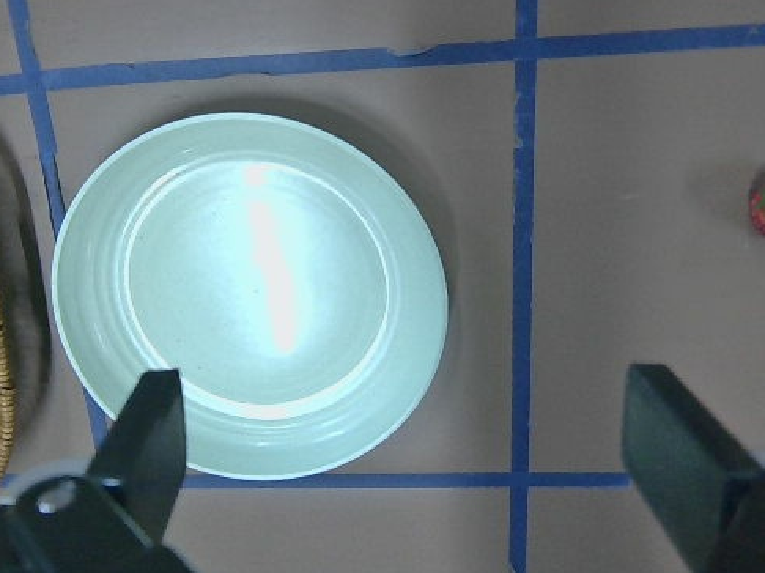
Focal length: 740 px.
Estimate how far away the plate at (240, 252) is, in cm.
36.3
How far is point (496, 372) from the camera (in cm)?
39.1
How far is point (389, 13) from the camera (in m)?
0.338
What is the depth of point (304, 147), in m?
0.343
